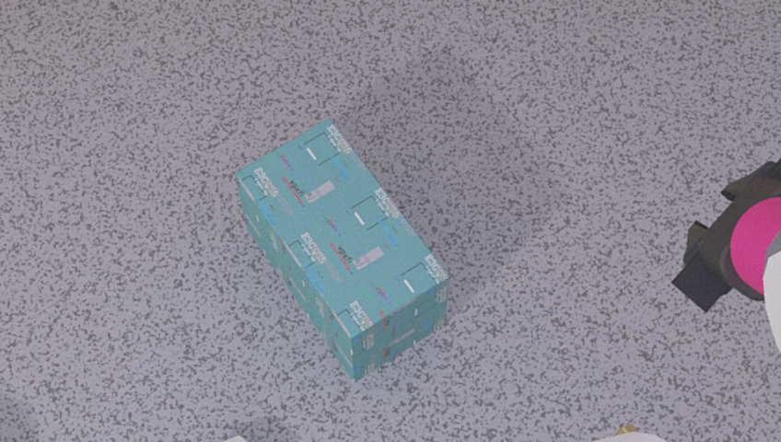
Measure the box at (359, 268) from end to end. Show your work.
Real size ≈ 14.5 cm
Opposite edges: (276, 149), (412, 344)
Apparent size = sqrt((412 - 276)^2 + (344 - 149)^2) = 238 px
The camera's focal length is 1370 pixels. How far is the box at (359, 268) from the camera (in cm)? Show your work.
Depth = focal length * real size / apparent size = 1370 * 14.5 / 238 = 83.5 cm
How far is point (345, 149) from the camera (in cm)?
82.5
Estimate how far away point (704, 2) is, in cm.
96.7
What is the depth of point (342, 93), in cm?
93.5
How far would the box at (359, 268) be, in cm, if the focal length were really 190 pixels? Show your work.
Depth = focal length * real size / apparent size = 190 * 14.5 / 238 = 11.6 cm
